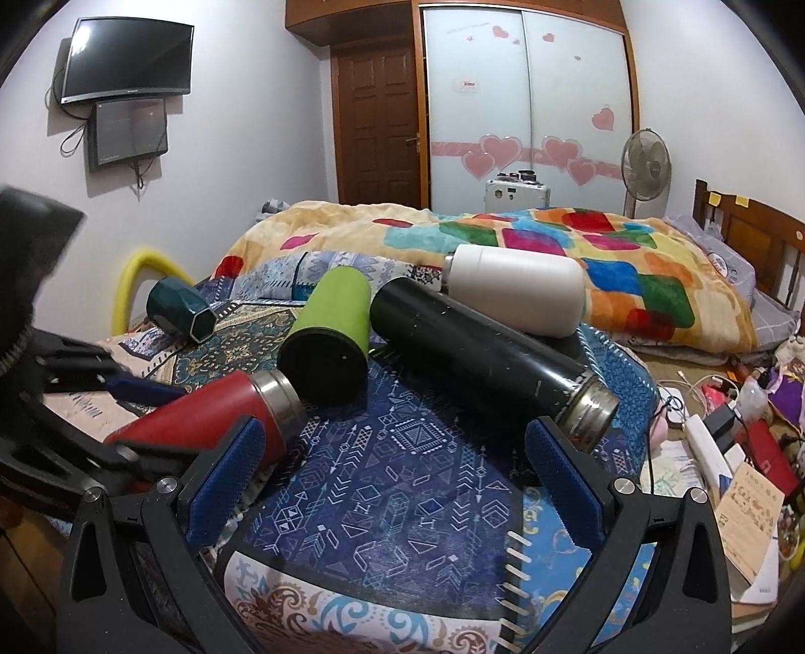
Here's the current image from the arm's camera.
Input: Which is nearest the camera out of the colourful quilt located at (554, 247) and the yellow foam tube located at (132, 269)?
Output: the colourful quilt
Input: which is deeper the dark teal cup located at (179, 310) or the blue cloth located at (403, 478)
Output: It's the dark teal cup.
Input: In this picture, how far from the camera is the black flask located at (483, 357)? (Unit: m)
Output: 0.181 meters, roughly.
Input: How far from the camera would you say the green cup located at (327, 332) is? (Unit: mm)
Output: I'd say 198 millimeters.
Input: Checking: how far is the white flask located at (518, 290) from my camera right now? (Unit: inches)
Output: Maybe 10.4 inches.
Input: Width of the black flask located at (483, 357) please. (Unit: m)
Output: Looks like 0.056 meters.
